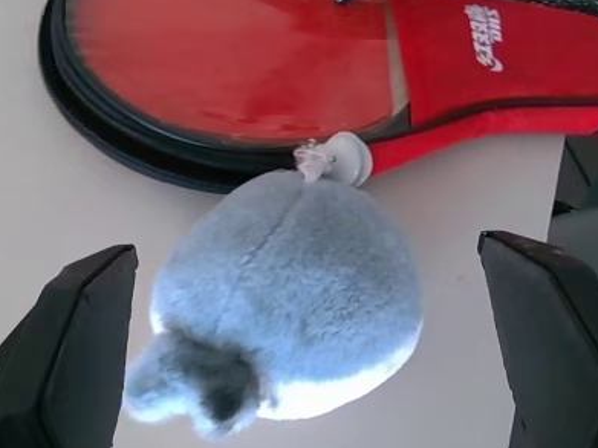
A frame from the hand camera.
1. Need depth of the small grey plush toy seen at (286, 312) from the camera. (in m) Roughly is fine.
0.16 metres
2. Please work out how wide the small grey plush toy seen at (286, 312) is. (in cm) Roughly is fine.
8 centimetres
